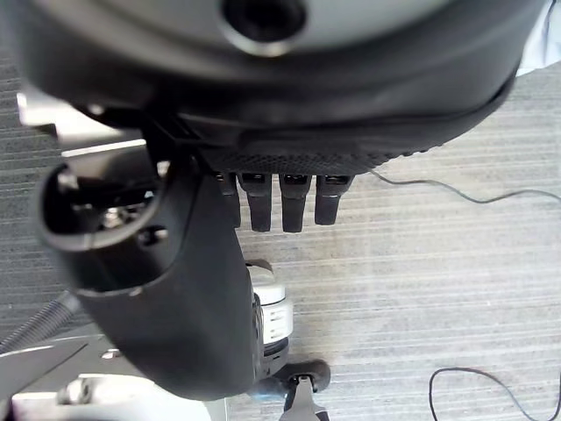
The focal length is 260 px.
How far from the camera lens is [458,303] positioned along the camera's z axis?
1.977 ft

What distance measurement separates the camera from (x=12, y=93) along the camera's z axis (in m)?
0.62

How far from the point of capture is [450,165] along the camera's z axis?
0.60 meters

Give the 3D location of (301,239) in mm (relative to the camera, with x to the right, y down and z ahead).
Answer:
(51, 48, 612)

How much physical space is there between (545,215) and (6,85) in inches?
50.91

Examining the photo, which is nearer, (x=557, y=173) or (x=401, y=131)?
(x=401, y=131)

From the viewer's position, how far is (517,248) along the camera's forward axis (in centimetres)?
59.5

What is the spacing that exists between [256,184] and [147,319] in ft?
0.23

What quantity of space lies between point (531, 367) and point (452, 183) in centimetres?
47.2

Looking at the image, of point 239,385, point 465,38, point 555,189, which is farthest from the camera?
point 555,189

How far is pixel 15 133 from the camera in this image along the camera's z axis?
61.8cm

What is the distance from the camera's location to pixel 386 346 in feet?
2.00

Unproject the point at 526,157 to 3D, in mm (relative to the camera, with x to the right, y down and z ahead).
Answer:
(565, -141, 599)

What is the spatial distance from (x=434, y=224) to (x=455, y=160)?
15.5 centimetres

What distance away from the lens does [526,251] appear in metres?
0.59

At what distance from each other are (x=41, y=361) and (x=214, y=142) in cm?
14.6

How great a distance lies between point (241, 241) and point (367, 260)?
0.29 meters

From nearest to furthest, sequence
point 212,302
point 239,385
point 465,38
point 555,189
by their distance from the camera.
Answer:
point 465,38
point 212,302
point 239,385
point 555,189

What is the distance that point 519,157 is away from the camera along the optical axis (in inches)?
23.60

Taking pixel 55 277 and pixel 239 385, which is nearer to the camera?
pixel 239 385

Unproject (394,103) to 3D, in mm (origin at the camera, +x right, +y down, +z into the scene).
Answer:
(23, -23, 53)

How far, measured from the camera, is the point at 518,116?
0.60m

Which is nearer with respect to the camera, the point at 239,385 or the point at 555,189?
the point at 239,385
